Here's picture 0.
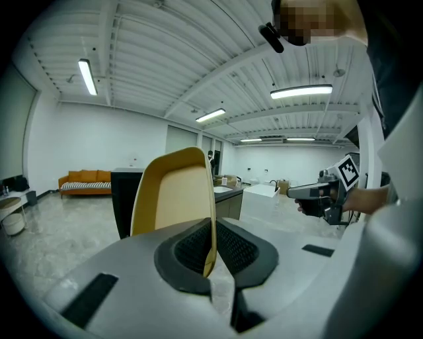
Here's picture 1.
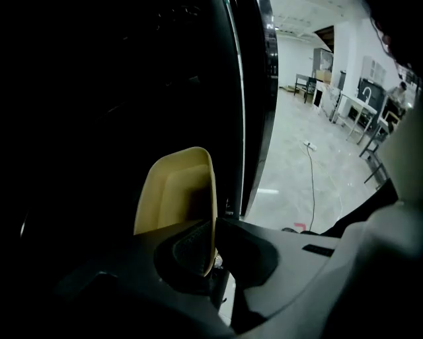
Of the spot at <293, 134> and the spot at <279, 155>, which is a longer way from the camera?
The spot at <293, 134> is the farther one.
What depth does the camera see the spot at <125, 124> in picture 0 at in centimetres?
The spot at <125, 124> in picture 0 sits about 244 centimeters away.
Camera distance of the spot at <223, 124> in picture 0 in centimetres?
The depth is 367 centimeters.
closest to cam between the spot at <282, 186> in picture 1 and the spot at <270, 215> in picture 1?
The spot at <270, 215> in picture 1 is the nearer one.
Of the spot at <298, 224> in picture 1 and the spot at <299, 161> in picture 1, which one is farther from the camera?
The spot at <299, 161> in picture 1, it's more distant.
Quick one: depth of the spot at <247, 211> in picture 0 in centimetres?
Depth: 221 centimeters.
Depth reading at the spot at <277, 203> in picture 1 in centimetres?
Roughly 74 centimeters.
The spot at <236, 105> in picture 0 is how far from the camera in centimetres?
About 257 centimeters from the camera.
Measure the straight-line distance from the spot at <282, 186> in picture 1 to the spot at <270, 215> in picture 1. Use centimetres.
I get 31 centimeters.
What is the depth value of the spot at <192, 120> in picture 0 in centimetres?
Somewhere near 392 centimeters.
